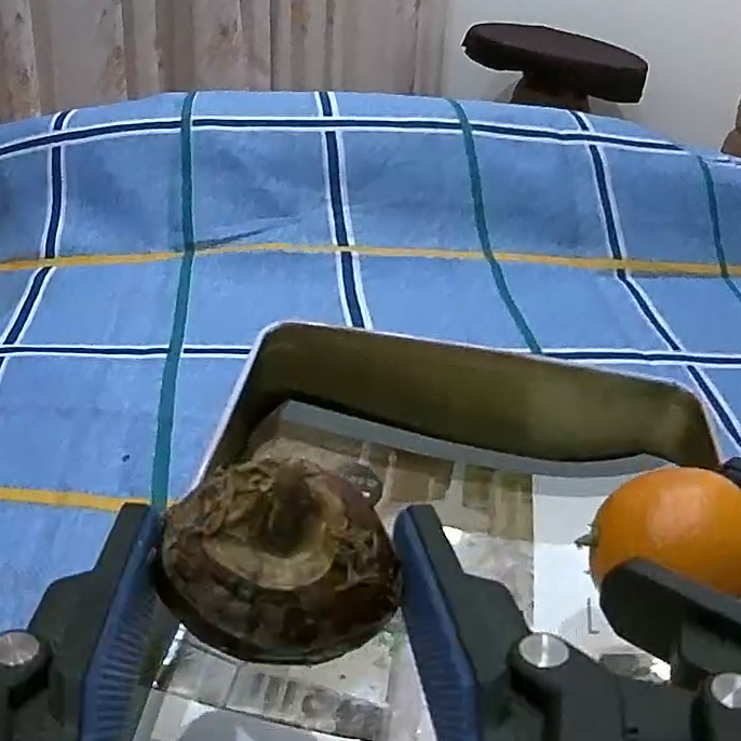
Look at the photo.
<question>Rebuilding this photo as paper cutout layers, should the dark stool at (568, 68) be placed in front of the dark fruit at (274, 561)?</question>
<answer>no</answer>
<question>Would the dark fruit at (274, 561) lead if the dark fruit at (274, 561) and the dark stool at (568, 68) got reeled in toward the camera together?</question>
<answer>yes</answer>
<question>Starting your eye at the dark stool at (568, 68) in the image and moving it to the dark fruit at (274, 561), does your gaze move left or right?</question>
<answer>left</answer>
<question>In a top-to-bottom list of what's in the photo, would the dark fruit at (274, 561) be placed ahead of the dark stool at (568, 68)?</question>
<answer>no</answer>
